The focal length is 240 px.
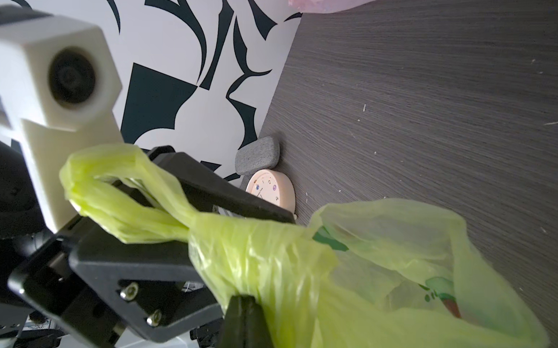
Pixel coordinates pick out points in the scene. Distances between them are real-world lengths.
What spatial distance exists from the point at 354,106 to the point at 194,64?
346 mm

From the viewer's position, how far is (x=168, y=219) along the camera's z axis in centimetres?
9.8

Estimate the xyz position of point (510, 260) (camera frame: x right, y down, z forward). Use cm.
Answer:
(19.7, 6.9, 23.3)

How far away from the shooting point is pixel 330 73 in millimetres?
426

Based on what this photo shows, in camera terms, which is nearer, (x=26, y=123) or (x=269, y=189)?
(x=26, y=123)

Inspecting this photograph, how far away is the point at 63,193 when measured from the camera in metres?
0.10

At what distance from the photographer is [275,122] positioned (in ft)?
1.75

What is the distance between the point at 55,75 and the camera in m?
0.07

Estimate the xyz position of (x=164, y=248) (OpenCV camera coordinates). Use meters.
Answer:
(-0.047, 0.028, 0.095)

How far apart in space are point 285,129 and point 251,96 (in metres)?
0.16

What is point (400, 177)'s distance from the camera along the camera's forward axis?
0.31 meters

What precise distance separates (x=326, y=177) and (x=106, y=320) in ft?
1.12

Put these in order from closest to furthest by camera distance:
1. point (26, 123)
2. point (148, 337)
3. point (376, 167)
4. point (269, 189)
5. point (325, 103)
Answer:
1. point (26, 123)
2. point (148, 337)
3. point (376, 167)
4. point (325, 103)
5. point (269, 189)

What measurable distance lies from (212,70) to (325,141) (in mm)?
303

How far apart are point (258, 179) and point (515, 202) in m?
0.37

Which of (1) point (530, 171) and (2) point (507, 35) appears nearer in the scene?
(1) point (530, 171)

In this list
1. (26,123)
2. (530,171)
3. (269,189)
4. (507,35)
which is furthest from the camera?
(269,189)

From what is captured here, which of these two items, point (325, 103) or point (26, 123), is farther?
point (325, 103)

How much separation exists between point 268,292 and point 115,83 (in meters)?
0.10

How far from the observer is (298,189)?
17.75 inches

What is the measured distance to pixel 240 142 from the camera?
641 mm

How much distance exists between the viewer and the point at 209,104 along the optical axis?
1.826 feet

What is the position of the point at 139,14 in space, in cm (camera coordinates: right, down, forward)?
(-25.9, -27.6, 41.7)
